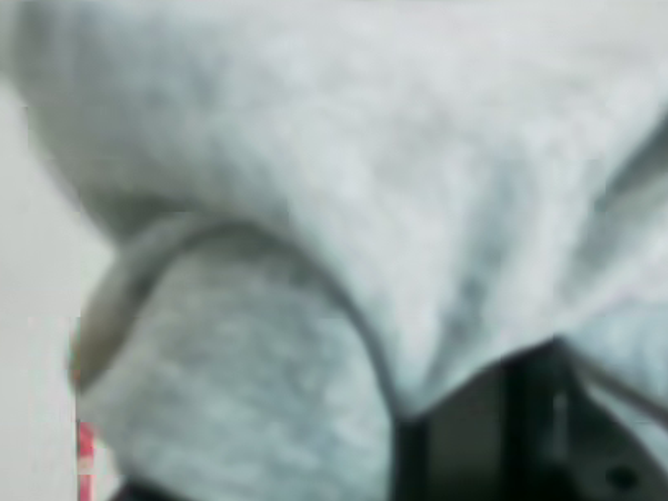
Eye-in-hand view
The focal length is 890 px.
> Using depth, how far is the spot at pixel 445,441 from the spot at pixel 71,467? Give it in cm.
40 cm
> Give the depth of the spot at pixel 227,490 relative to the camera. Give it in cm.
About 9 cm.
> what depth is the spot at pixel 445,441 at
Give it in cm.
It's about 9 cm away.
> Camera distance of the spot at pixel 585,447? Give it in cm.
Looks like 9 cm.
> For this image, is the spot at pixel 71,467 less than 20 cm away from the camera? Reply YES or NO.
NO
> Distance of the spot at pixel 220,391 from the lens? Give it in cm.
About 9 cm from the camera.
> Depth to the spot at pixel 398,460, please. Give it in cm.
Estimated at 9 cm.
